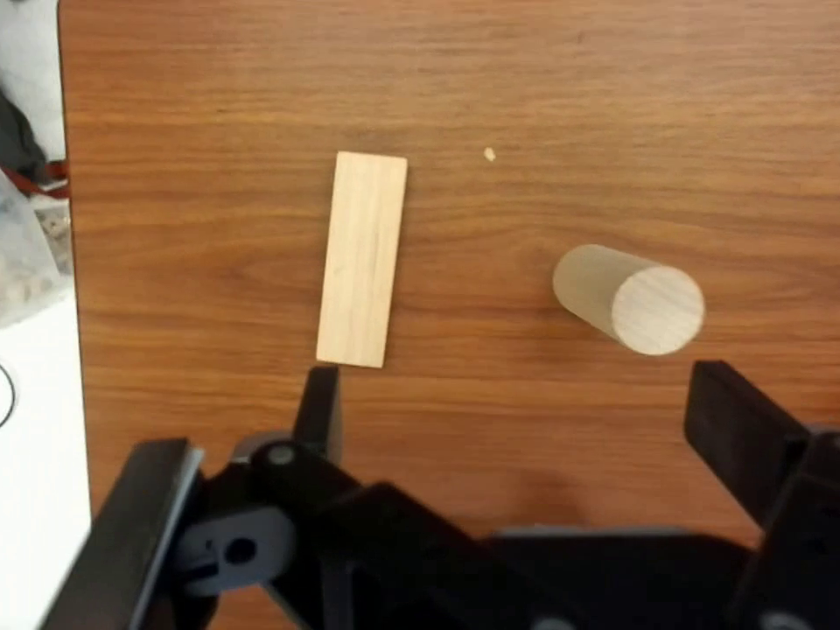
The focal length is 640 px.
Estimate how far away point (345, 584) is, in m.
0.097
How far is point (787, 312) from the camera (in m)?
0.279
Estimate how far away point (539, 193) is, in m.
0.277
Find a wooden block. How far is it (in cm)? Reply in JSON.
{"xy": [367, 199], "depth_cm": 27.3}
